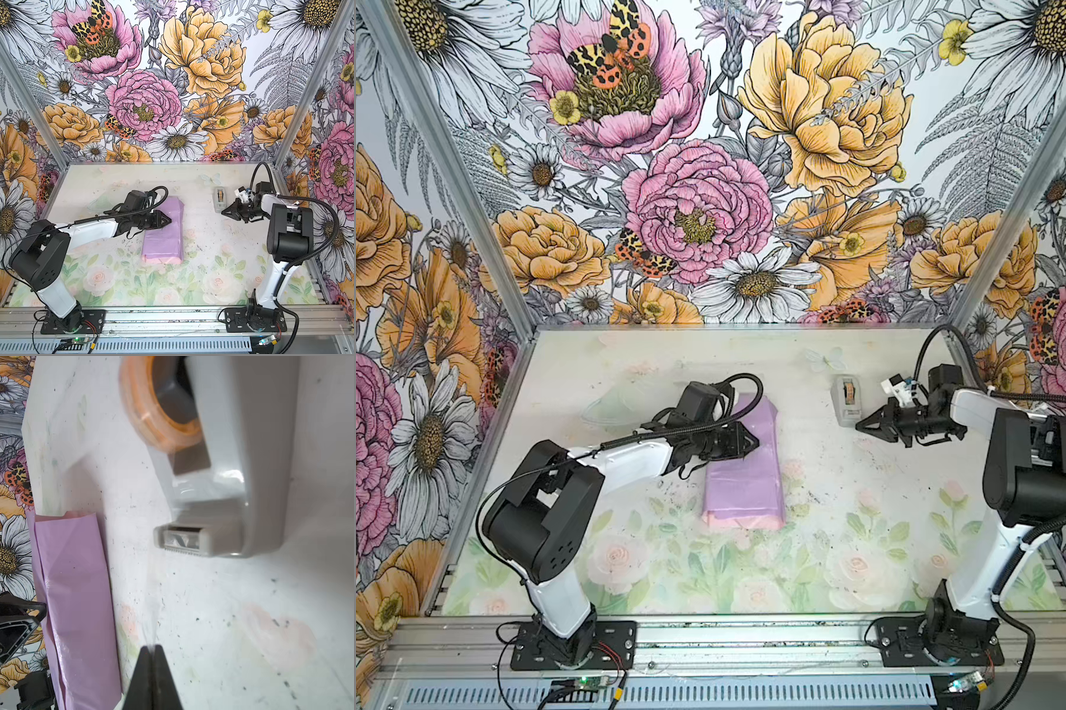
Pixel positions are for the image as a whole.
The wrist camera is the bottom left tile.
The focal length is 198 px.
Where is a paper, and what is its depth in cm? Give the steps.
Location: (72, 585)
Opposite edges: (47, 614), (112, 605)
Span in the image = √((112 − 47)² + (614 − 605)²) = 66 px
Physical span ≈ 8.0 cm
Depth = focal length × physical span / span in the image = 198 × 8.0 / 66 = 24.0 cm
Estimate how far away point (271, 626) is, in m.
0.10
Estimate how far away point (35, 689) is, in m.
0.52
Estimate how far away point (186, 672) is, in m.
0.17
